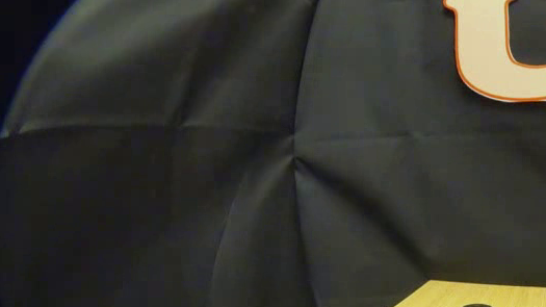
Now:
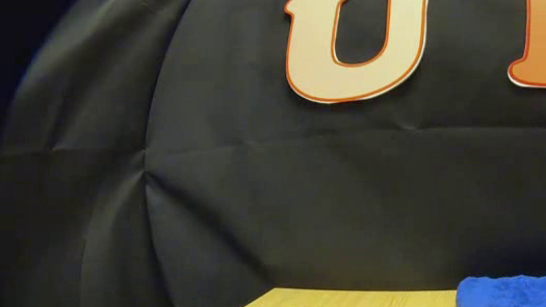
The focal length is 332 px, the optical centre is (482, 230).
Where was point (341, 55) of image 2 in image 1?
[518, 56]
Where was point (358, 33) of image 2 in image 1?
[531, 35]
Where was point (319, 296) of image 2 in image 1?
[482, 289]
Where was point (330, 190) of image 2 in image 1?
[510, 187]
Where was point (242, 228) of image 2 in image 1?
[406, 219]
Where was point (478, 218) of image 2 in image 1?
out of view
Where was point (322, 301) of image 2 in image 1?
[489, 295]
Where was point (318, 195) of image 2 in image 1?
[497, 191]
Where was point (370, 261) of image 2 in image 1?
[543, 258]
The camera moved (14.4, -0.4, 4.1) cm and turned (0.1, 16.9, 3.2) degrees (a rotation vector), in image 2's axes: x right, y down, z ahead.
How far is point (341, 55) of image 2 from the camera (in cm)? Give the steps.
In image 1: (518, 56)
Lens distortion: too large to triangulate
Depth by eye ≈ 47.7 cm
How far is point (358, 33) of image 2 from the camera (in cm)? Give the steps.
In image 1: (531, 35)
Lens distortion: too large to triangulate
Depth by eye ≈ 46.6 cm
